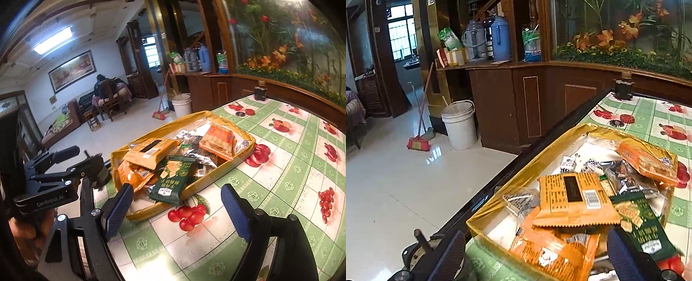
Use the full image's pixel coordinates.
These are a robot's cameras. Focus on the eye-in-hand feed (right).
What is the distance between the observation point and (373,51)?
279.6 cm

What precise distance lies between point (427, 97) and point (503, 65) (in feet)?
3.83

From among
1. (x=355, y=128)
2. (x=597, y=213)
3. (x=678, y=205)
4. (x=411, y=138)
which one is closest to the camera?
(x=597, y=213)

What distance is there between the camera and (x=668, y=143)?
0.40 meters

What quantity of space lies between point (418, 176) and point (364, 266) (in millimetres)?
899

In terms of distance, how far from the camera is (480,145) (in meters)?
2.04

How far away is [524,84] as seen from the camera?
5.032 ft

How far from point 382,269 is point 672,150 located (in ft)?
4.68

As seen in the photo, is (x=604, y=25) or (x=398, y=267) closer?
(x=398, y=267)

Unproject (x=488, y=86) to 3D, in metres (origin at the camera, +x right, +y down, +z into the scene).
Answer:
(-0.237, -0.414, 1.639)

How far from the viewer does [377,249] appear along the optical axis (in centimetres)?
106.0

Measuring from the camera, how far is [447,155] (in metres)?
1.95

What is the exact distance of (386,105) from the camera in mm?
3223

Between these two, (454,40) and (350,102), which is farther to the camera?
(350,102)

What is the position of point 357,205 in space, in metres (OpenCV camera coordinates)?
(-1.383, 0.481, 1.439)

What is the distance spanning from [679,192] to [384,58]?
3.85 metres

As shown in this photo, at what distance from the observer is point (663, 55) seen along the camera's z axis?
1091 millimetres

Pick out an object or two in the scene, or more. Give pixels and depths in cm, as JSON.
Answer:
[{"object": "golden tray", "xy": [489, 208], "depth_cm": 24.1}]
